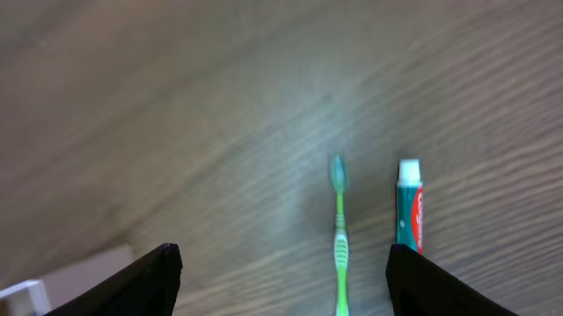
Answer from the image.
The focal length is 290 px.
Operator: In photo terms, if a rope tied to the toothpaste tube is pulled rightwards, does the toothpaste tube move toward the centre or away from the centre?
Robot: Away from the centre
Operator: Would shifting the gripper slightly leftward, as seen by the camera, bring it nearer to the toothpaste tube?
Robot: No
